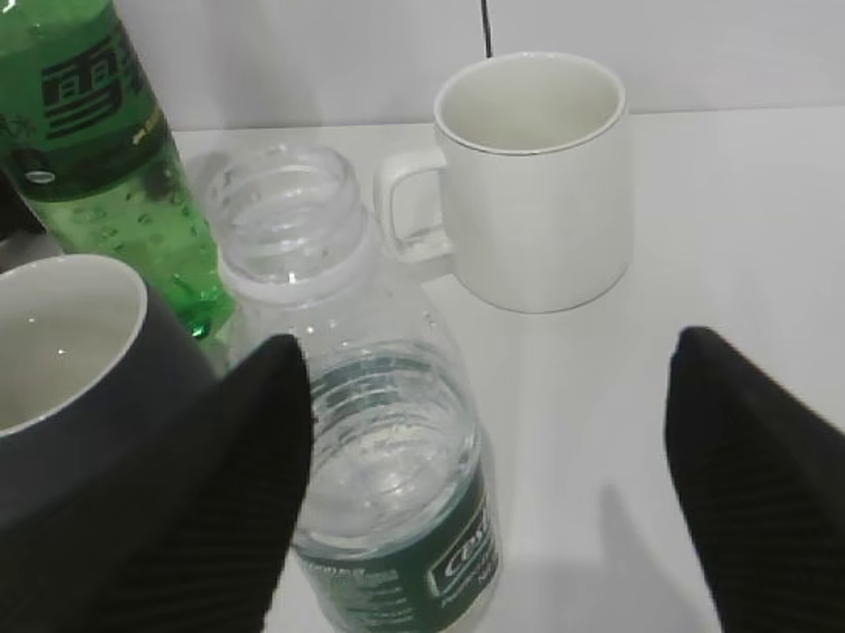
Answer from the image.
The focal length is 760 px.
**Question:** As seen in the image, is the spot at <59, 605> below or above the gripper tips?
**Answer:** below

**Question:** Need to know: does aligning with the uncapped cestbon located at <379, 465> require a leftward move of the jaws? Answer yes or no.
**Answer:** yes

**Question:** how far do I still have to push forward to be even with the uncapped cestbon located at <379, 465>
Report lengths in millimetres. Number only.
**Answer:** 35

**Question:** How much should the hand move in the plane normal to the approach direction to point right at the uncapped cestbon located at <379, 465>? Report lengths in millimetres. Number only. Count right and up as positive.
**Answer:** [-25, -45]

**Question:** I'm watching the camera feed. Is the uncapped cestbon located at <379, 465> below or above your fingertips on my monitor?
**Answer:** below

